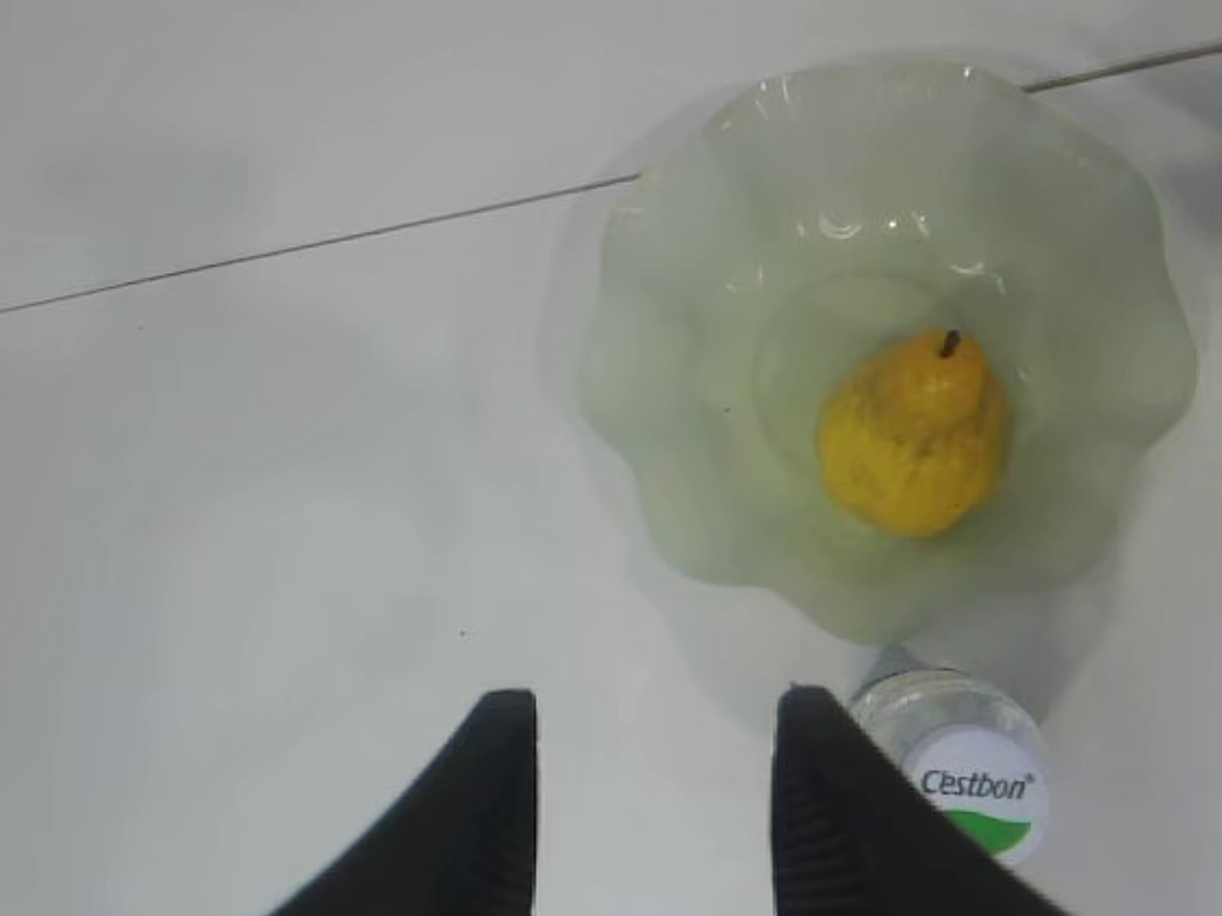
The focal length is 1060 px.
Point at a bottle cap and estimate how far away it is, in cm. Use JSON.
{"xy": [975, 786], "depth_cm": 23.8}
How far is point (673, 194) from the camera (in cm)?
42.2
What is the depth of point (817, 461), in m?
0.434
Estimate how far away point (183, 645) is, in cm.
47.5
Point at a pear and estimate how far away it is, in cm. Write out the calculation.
Pixel: (914, 435)
Edges: (829, 496), (997, 384)
Apparent size = √((997 − 829)² + (496 − 384)²) = 202 px
Real size ≈ 7.1 cm
Distance = focal length × real size ÷ apparent size = 1060 × 7.1 ÷ 202 = 37.3 cm
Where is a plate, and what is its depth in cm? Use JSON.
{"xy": [676, 391], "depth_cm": 43.4}
